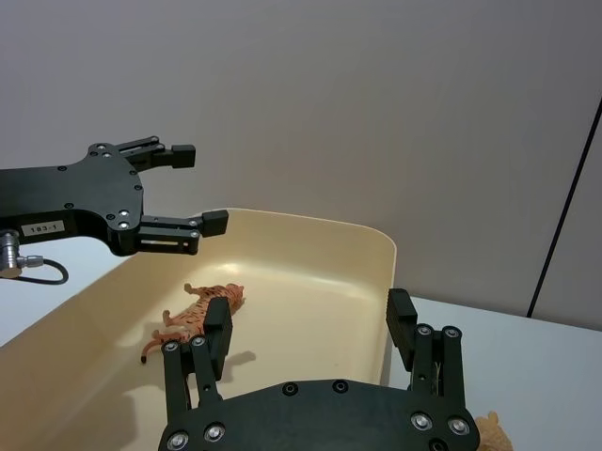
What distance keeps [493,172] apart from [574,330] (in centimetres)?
19.7

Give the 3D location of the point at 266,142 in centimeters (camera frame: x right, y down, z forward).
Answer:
(-4.2, -9.5, 42.4)

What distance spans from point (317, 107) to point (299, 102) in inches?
0.79

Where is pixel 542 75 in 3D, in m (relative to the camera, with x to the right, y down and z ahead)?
(0.212, -0.133, 0.324)

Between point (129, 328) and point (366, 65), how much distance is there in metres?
0.35

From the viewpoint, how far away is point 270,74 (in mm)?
389

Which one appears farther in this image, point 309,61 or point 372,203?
point 372,203

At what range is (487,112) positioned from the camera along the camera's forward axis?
349 millimetres

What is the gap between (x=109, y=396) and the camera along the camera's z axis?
310 millimetres

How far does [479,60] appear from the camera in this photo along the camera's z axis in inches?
13.07

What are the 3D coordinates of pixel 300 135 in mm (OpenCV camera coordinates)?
(-3, -99, 410)

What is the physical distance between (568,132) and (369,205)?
0.657 feet

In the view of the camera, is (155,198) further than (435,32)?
Yes

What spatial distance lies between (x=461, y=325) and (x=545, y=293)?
4.15 inches

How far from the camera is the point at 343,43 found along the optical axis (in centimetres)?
35.6

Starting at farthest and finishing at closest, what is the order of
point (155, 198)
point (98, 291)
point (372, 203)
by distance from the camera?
point (155, 198), point (372, 203), point (98, 291)

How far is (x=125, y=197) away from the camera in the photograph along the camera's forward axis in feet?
0.78

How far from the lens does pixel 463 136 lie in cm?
36.4

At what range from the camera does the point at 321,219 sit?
43.4cm

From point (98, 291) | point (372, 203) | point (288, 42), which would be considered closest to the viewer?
point (98, 291)

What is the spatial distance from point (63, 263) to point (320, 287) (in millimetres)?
346

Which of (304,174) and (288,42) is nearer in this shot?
(288,42)

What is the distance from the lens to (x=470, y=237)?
0.41 metres
